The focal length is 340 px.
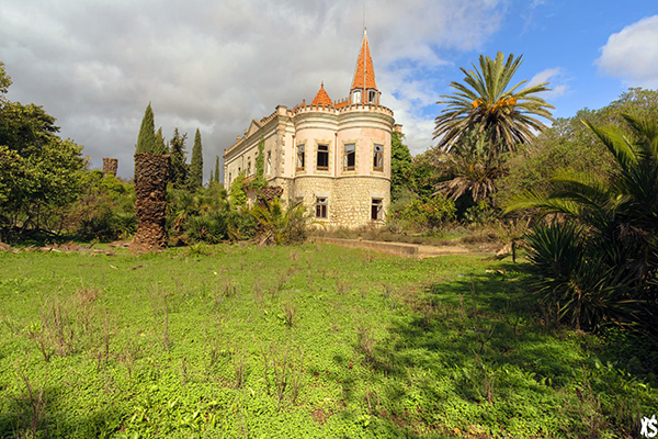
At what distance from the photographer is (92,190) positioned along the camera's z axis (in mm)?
20922

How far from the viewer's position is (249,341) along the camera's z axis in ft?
12.2

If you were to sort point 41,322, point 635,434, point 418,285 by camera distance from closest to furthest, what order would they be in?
point 635,434, point 41,322, point 418,285

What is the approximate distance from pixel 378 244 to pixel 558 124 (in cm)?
875

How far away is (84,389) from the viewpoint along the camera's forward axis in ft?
8.95

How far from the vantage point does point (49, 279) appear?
654 centimetres

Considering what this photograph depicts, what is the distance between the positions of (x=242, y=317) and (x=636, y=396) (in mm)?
3966

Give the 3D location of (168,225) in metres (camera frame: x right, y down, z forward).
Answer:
(-7.61, 0.29, 15.90)

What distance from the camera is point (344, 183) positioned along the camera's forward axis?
23.7m

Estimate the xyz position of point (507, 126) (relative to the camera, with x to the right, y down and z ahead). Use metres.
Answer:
(11.32, -5.89, 21.31)

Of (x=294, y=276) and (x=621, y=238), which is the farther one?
(x=294, y=276)

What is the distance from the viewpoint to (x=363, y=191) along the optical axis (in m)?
23.2

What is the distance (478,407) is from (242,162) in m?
33.9

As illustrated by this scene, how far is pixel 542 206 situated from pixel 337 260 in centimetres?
633

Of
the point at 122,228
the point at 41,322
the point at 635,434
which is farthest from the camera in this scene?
the point at 122,228

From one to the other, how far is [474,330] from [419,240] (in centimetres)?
1133

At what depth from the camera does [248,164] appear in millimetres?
32281

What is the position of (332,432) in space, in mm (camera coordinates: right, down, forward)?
(27, 1507, 2369)

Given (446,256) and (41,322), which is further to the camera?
(446,256)

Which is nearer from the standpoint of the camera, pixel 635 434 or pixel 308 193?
pixel 635 434

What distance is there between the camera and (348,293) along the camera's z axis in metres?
5.94

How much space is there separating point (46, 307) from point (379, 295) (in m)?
4.88

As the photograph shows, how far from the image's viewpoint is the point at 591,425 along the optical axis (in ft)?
7.66
